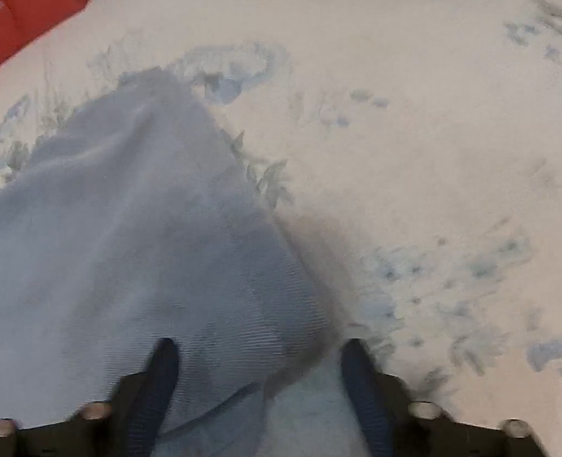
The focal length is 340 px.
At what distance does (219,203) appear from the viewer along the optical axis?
0.17m

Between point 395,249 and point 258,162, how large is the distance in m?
0.08

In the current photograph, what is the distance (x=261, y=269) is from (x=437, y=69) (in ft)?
0.56

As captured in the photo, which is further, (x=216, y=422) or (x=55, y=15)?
(x=55, y=15)

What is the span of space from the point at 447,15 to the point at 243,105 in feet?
0.64

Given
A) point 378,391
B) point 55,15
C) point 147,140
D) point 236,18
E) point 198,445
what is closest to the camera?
point 378,391

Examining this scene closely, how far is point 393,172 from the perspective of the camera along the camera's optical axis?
15.8cm

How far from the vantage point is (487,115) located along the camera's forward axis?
0.16 meters

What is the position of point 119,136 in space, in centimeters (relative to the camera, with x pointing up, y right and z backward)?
(6.4, -10.7, -20.1)

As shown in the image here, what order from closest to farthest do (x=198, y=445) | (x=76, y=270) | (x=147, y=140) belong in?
(x=198, y=445)
(x=76, y=270)
(x=147, y=140)

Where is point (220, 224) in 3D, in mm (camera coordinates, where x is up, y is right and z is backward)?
(2, -29, -160)

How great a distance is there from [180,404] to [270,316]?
2.19 inches

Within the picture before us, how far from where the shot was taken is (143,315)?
0.476 ft

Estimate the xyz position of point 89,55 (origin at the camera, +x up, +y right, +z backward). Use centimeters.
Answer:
(18.5, -19.3, -27.2)

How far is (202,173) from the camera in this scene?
175mm

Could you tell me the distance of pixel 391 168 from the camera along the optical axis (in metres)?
0.16

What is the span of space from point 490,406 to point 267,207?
13.8 centimetres

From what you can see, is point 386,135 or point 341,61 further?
point 341,61

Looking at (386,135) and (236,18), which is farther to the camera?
(236,18)

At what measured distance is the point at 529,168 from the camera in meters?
0.15

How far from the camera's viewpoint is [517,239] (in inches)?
5.23

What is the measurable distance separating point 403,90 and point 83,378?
23.9 centimetres

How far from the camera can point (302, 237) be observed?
0.15 meters
